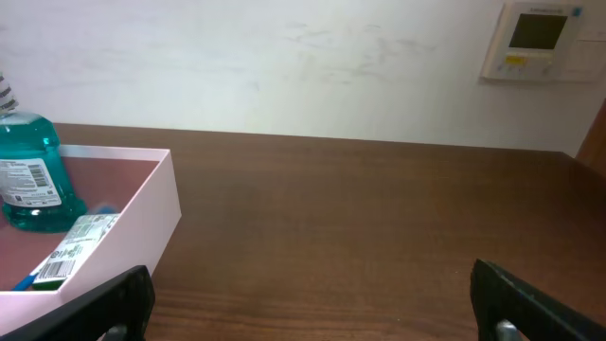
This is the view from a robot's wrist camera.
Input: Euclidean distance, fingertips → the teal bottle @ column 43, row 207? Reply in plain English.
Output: Around 359 mm, I'd say.
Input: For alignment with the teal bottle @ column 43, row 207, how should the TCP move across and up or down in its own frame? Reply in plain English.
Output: Shift 277 mm left and 102 mm down.
